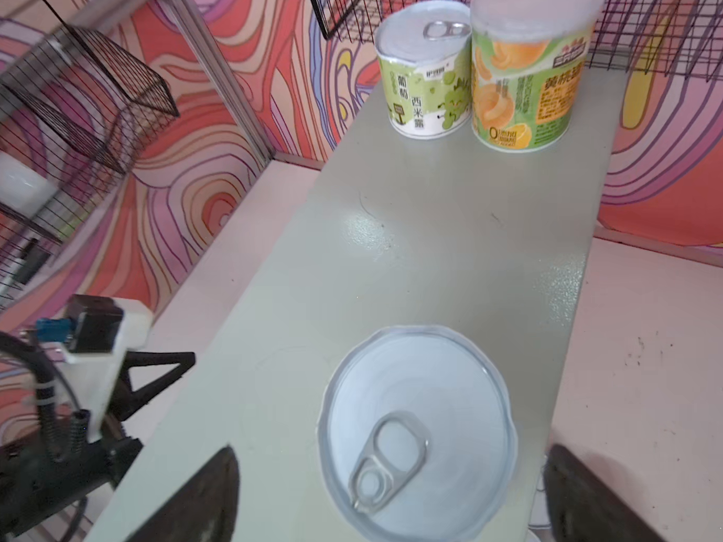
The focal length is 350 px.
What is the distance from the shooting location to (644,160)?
48.1 cm

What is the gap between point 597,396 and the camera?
0.47 metres

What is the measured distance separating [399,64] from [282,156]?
28.04 inches

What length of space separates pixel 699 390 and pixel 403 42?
55.5 centimetres

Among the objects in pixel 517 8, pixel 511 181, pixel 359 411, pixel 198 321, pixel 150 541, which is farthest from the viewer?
pixel 198 321

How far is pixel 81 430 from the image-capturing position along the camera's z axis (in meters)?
0.26

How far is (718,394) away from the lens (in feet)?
1.43

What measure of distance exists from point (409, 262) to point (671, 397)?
46.7cm

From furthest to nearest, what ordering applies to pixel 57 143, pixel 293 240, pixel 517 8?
pixel 57 143
pixel 293 240
pixel 517 8

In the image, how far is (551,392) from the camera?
7.03 inches

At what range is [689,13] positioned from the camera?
0.34 metres

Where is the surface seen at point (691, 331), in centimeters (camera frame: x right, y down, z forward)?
(47.6, 8.1, 47.7)

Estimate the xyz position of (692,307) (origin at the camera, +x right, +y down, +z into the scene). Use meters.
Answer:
(0.493, 0.050, 0.490)

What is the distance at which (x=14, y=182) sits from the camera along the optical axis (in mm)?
445

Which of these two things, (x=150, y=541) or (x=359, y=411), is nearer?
(x=150, y=541)

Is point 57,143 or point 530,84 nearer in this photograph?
point 530,84

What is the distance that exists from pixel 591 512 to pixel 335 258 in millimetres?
204

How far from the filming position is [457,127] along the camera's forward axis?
0.929 feet

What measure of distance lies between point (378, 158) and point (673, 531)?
51.9cm

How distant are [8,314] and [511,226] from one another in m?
0.76

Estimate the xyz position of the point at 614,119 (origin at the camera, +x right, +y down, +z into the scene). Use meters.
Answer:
(0.189, -0.106, 0.248)

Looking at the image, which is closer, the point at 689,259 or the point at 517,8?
the point at 517,8

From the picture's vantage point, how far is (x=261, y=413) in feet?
0.71
